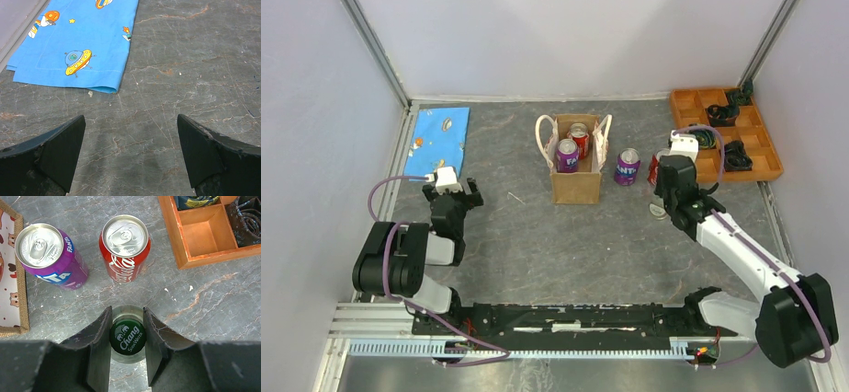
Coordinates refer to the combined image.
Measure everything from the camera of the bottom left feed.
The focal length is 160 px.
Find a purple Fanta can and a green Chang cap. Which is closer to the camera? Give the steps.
Purple Fanta can: pixel (48, 257), depth ≈ 17.8 cm
Green Chang cap: pixel (126, 337), depth ≈ 11.2 cm
Compare the depths: 11.2 < 17.8
Answer: green Chang cap
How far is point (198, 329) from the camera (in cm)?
28.7
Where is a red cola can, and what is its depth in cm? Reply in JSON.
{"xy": [124, 246], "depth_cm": 18.3}
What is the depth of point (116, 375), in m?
0.267
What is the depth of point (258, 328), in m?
0.293
